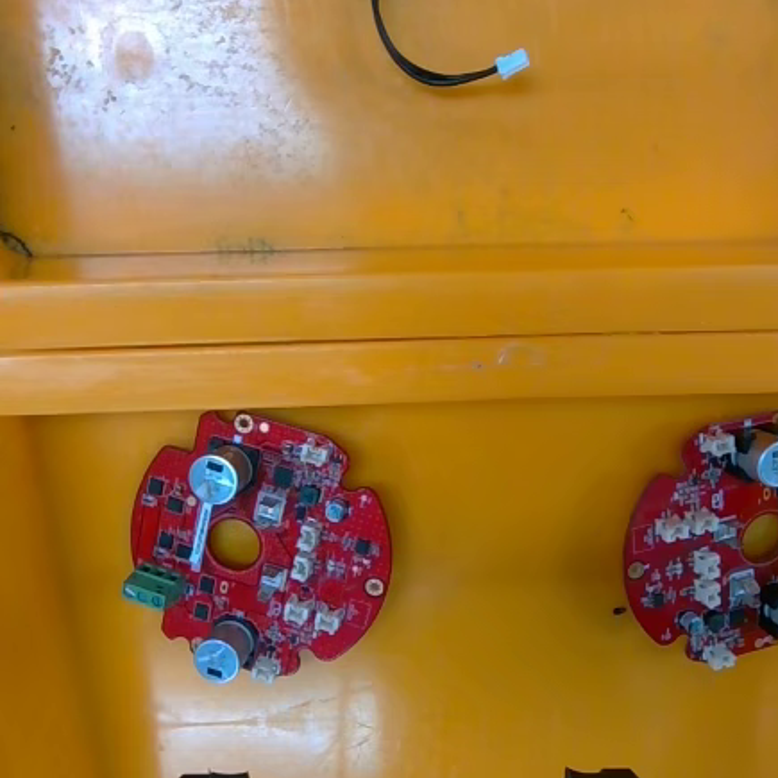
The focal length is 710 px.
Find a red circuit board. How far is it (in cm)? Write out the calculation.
Pixel: (165, 512)
Endpoints: (136, 501), (388, 583)
Apparent size = √((388 − 136)² + (583 − 501)²) = 265 px
Actual size ≈ 9.1 cm
Depth = focal length × actual size ÷ apparent size = 710 × 9.1 ÷ 265 = 24.4 cm
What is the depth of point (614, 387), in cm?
17.0
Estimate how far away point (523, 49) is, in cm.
20.6
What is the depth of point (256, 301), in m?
0.161
